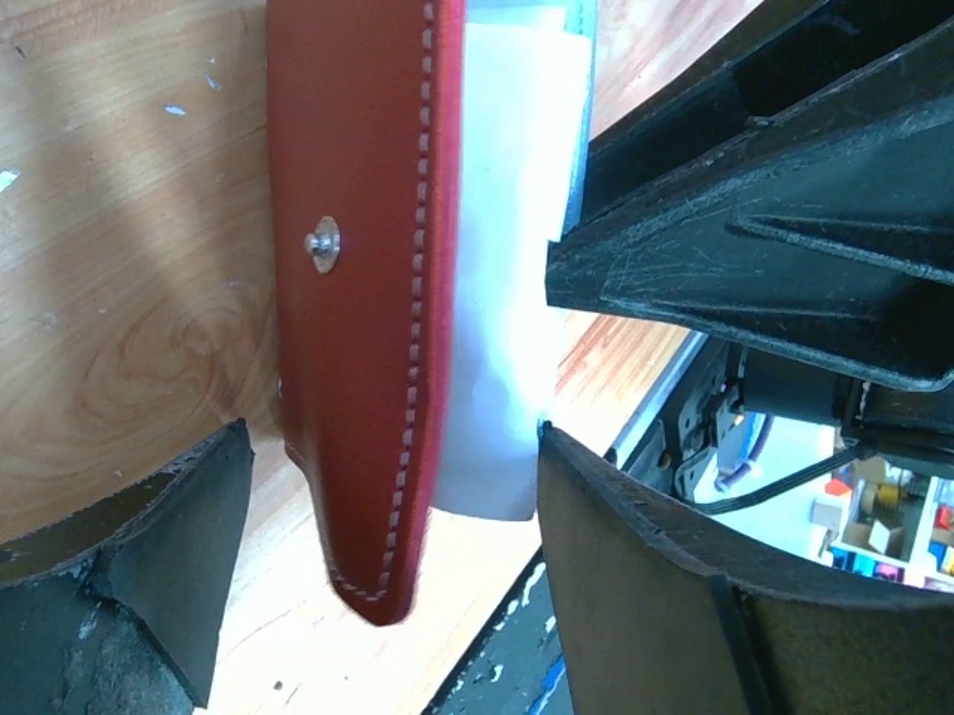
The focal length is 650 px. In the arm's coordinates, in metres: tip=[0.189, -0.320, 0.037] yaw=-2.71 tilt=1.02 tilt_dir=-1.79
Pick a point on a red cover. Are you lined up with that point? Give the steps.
Red cover: pixel (362, 52)
Going straight down, the gripper lands at: (393, 439)
Error right in the image: about -0.027 m
Error up in the image: about 0.074 m
Image right, in the arm's axes = (cos(yaw), sin(yaw)) = (cos(-2.71), sin(-2.71)) = (-0.908, -0.418)
Image up, in the arm's axes = (-sin(yaw), cos(yaw)) = (0.418, -0.908)
Move = error right * image right + error up * image up = -0.027 * (-0.908, -0.418) + 0.074 * (0.418, -0.908) = (0.055, -0.056) m
New position = tip + move = (0.189, -0.320) + (0.055, -0.056) = (0.244, -0.376) m
Distance to move = sqrt(0.055^2 + (-0.056)^2) = 0.078 m
Lined up (within 0.02 m)? 0.078 >= 0.02, so no
